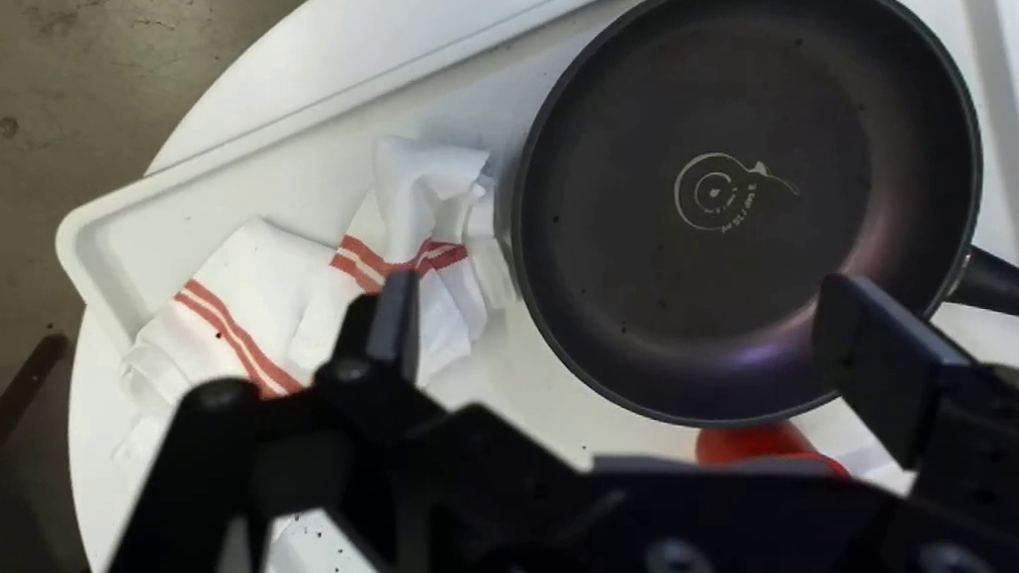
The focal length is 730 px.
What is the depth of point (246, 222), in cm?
51.0
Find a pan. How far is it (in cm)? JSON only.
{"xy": [733, 146], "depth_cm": 51.5}
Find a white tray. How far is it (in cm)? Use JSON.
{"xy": [436, 92], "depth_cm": 50.2}
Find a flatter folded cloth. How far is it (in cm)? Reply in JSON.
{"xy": [259, 295], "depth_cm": 50.9}
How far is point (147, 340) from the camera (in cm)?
51.4
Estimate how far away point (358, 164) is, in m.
0.509
